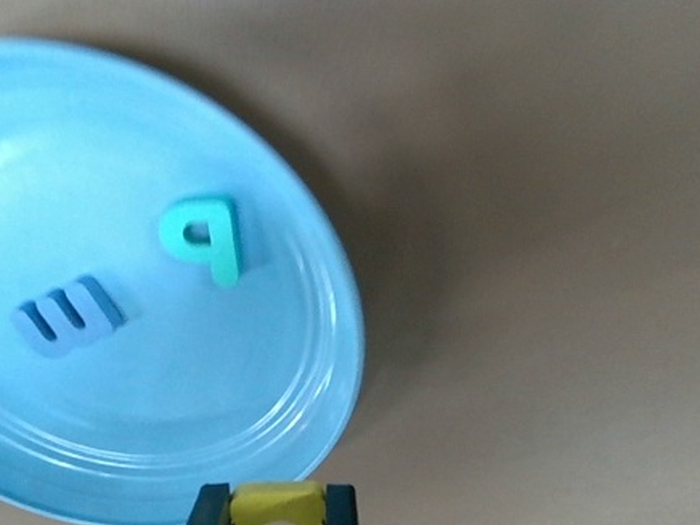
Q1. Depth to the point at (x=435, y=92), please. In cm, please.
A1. 19.3cm

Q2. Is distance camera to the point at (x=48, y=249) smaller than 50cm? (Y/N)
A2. Y

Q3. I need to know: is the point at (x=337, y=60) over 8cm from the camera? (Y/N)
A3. Y

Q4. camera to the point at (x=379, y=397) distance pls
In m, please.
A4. 0.249m

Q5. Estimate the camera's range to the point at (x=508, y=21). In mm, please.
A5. 183mm

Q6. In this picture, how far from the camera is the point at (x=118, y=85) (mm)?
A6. 176mm

